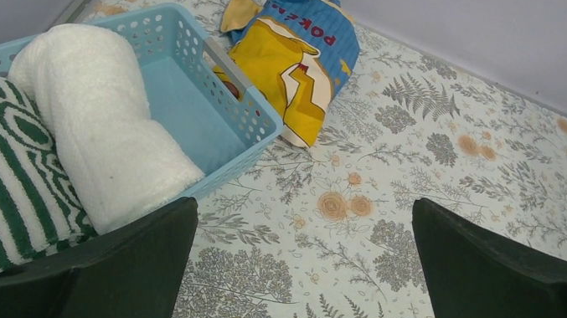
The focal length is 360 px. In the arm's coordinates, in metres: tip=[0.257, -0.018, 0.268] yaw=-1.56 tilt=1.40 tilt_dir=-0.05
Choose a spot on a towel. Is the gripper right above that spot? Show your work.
Towel: at (130, 168)
Where the gripper would land: (223, 300)
Offset right in the picture ~ -0.100 m
Offset up in the picture ~ 0.083 m
Picture right, in the arm's axes = (cos(yaw), sin(yaw)) = (cos(-1.56), sin(-1.56)) = (0.011, -1.000)
Picture up, in the arm's axes = (-sin(yaw), cos(yaw)) = (1.000, 0.011)
Move = offset right * picture right + offset up * picture up = -0.100 * (0.011, -1.000) + 0.083 * (1.000, 0.011) = (0.082, 0.101) m
Target = tip + move = (0.257, -0.018) + (0.082, 0.101) = (0.339, 0.083) m
Distance to move = sqrt(0.082**2 + 0.101**2) = 0.130 m
Lined up (within 0.02 m)? 0.130 >= 0.02, so no
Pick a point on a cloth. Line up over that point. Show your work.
Cloth: at (21, 220)
Where the gripper would land: (223, 300)
Offset right in the picture ~ -0.166 m
Offset up in the picture ~ 0.035 m
Picture right, in the arm's axes = (cos(yaw), sin(yaw)) = (cos(-1.56), sin(-1.56)) = (0.011, -1.000)
Picture up, in the arm's axes = (-sin(yaw), cos(yaw)) = (1.000, 0.011)
Move = offset right * picture right + offset up * picture up = -0.166 * (0.011, -1.000) + 0.035 * (1.000, 0.011) = (0.033, 0.166) m
Target = tip + move = (0.257, -0.018) + (0.033, 0.166) = (0.290, 0.148) m
Distance to move = sqrt(0.033**2 + 0.166**2) = 0.169 m
Already lined up (within 0.02 m)? 0.169 >= 0.02, so no
